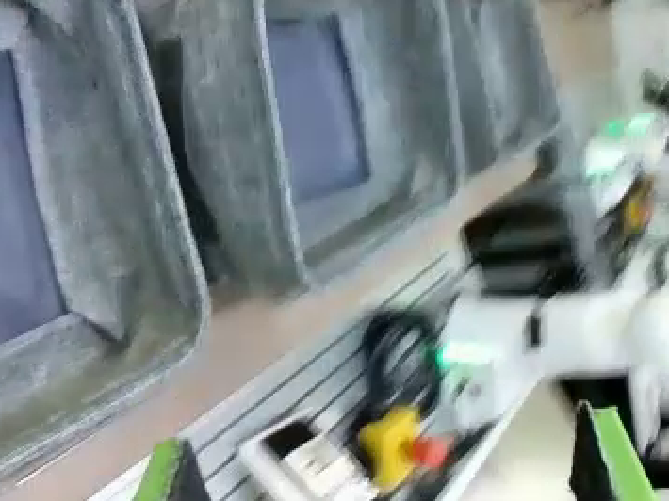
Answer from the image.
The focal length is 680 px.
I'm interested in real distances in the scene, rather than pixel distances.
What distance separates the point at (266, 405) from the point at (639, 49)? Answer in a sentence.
The distance of the point at (266, 405) from the point at (639, 49) is about 3.11 m.

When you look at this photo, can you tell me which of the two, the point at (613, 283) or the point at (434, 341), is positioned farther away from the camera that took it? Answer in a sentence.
Depth comparison of the point at (613, 283) and the point at (434, 341): the farther is the point at (613, 283).

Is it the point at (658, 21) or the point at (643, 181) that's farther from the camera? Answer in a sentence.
Between the point at (658, 21) and the point at (643, 181), the one lying at greater depth is the point at (658, 21).

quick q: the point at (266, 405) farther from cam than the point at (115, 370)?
yes

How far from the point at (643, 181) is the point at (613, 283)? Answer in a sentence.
Measured in 3D, the distance from the point at (613, 283) to the point at (643, 181) is 0.45 m.

